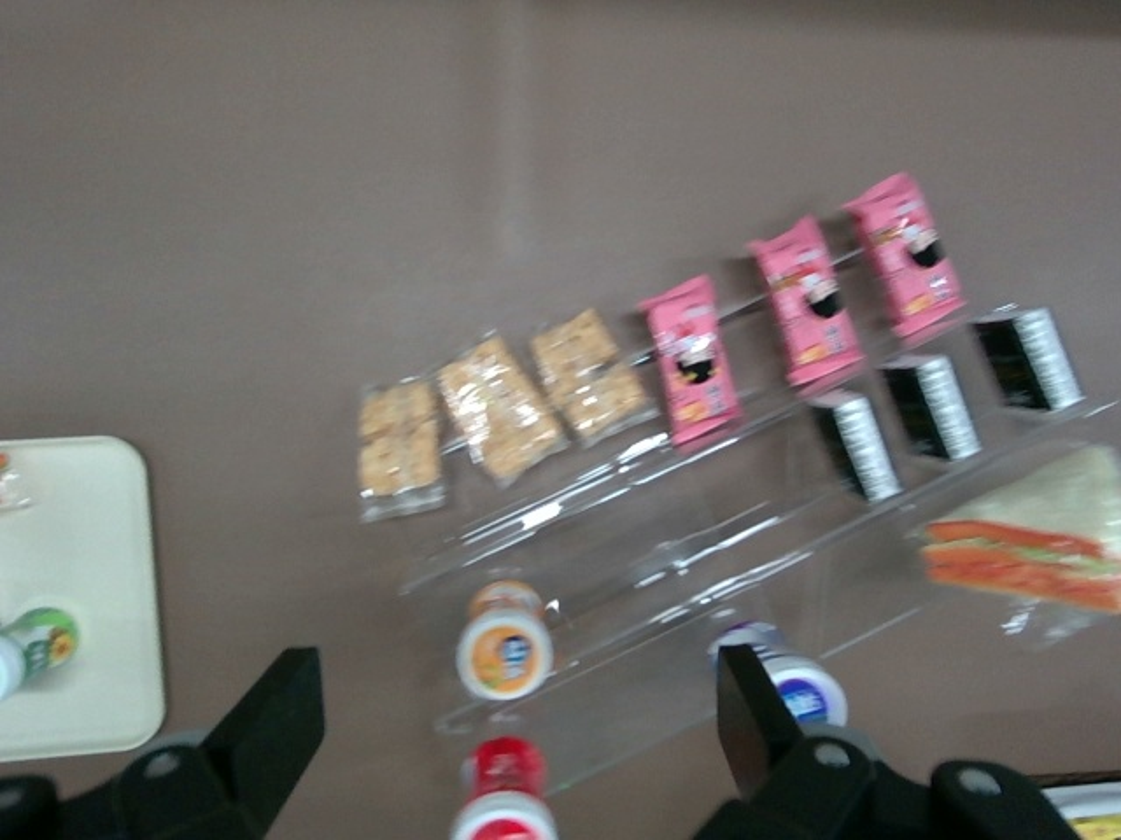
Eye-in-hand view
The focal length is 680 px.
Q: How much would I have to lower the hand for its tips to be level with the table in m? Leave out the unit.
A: 0.436
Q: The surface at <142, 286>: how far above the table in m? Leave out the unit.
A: 0.000
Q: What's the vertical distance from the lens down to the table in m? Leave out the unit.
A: 0.589
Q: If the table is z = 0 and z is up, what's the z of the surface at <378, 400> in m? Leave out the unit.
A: 0.020
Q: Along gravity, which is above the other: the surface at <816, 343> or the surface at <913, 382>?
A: surface at <913, 382>
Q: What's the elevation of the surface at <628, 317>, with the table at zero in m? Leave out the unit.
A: 0.000
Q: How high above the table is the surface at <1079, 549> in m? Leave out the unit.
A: 0.244
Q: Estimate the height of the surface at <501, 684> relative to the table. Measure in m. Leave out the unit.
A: 0.171
